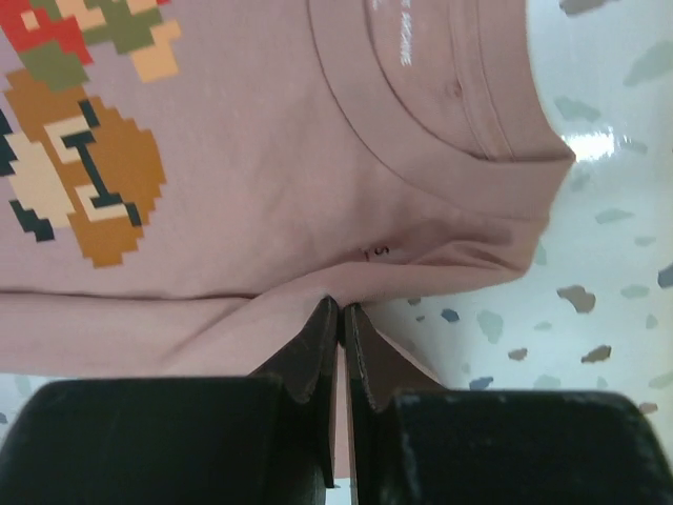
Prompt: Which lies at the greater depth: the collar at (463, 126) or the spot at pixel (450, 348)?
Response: The spot at pixel (450, 348), it's more distant.

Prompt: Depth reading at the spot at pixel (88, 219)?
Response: I'd estimate 23.8cm.

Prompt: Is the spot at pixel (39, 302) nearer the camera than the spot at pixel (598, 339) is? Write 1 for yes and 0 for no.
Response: 0

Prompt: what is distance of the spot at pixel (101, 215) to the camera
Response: Approximately 23.5cm.

